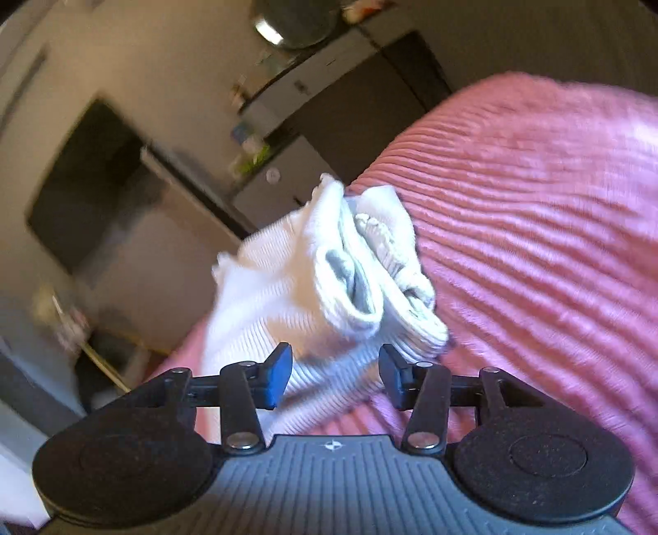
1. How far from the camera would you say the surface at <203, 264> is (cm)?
177.9
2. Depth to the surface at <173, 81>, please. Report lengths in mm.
1178
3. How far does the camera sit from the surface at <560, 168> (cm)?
17.6
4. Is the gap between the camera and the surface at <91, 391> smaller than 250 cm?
Yes.
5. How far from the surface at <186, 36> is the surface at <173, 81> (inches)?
10.5
